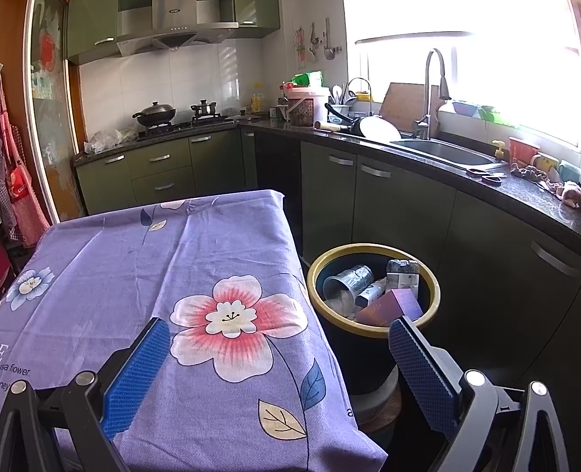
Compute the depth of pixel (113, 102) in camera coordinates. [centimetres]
approximately 177 centimetres
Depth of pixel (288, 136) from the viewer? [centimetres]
approximately 132 centimetres
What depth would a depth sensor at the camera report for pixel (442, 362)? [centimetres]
approximately 8 centimetres
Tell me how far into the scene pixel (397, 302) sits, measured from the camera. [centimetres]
approximately 36 centimetres
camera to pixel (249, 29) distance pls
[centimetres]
approximately 179 centimetres
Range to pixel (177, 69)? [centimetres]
approximately 193 centimetres
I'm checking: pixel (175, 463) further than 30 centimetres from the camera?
nope
